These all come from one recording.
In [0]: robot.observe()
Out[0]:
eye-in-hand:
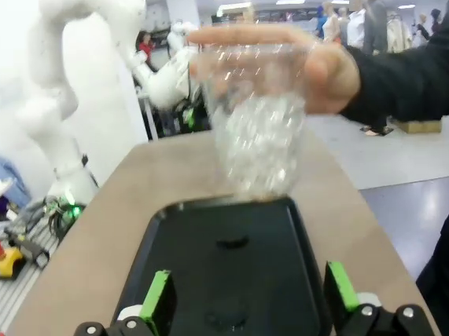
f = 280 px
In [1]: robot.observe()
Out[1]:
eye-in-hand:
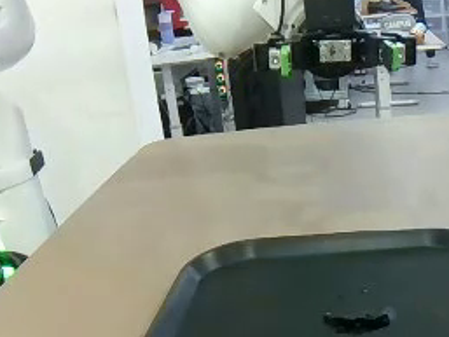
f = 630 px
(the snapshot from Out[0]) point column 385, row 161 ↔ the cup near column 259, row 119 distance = 2570 mm
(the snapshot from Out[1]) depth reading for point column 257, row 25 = 707 mm
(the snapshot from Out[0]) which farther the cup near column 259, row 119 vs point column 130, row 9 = Point column 130, row 9
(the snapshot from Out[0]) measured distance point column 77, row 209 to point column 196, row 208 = 444 mm
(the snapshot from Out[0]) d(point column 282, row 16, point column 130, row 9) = 5678 mm
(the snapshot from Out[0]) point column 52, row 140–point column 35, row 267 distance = 350 mm
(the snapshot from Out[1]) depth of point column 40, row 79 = 1877 mm
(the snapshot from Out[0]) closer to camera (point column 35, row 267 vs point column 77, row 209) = Point column 35, row 267
